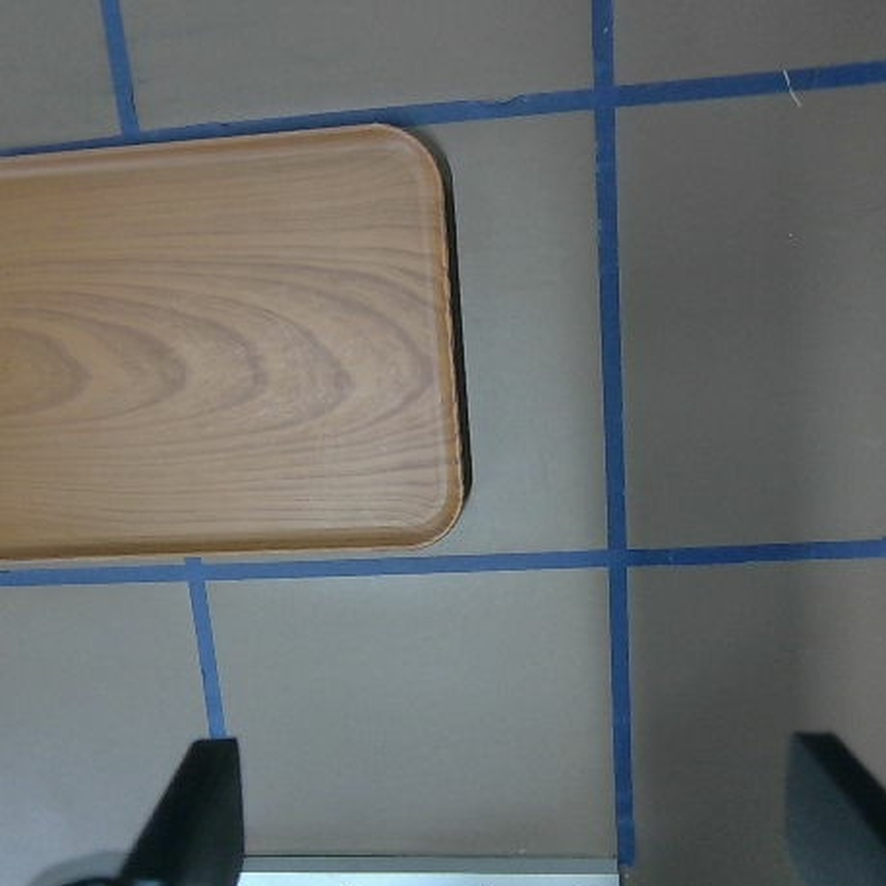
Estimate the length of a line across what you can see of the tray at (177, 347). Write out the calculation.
True size ≈ 22.0 cm
Opposite edges: (154, 146), (189, 551)
Apparent size = √((189 - 154)² + (551 - 146)²) = 407 px
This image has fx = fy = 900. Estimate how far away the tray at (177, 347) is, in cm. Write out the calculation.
Distance from the camera = focal length · true size / apparent size = 900 · 22.0 / 407 = 48.6 cm
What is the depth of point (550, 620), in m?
0.502
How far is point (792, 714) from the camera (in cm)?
50.1
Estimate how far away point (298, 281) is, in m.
0.468
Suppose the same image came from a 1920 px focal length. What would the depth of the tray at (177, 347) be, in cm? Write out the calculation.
Distance from the camera = focal length · true size / apparent size = 1920 · 22.0 / 407 = 103.8 cm
